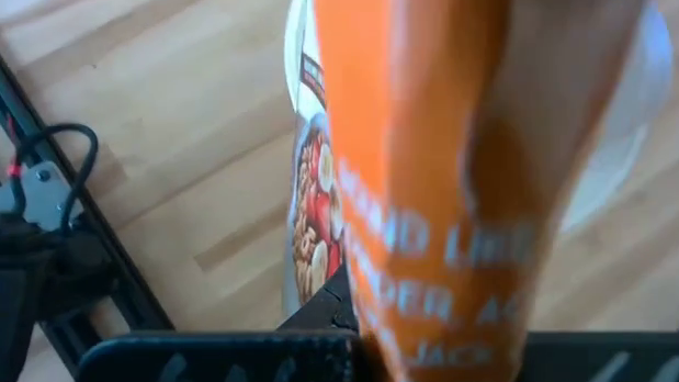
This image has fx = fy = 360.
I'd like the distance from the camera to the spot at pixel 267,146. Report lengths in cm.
32.1 cm
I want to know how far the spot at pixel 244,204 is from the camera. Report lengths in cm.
31.6 cm
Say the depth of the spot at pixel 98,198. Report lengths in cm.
30.6 cm
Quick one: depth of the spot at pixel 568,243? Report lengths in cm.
34.1 cm
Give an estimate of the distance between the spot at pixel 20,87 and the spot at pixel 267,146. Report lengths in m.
0.214 m
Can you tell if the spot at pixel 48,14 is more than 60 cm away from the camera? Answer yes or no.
No
